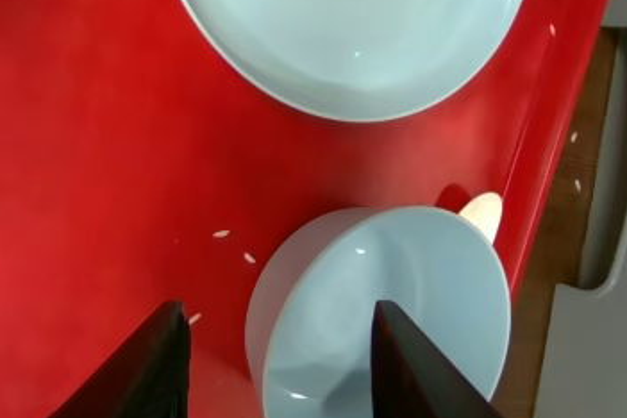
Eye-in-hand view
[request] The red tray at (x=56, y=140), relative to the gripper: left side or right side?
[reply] Left.
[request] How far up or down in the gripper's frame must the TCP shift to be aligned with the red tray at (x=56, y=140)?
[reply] Down 2.4 centimeters.
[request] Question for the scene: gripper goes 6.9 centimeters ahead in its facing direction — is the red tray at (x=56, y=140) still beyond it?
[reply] Yep.
